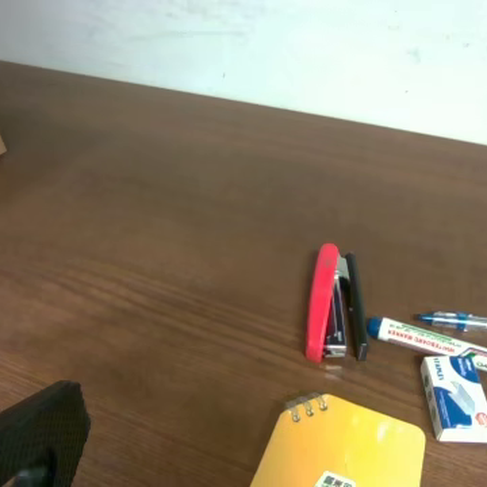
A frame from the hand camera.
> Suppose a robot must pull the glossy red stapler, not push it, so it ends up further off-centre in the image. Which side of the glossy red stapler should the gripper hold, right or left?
Right
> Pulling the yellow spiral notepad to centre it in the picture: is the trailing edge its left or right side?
Right
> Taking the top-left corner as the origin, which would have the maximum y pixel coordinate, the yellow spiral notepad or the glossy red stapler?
The yellow spiral notepad
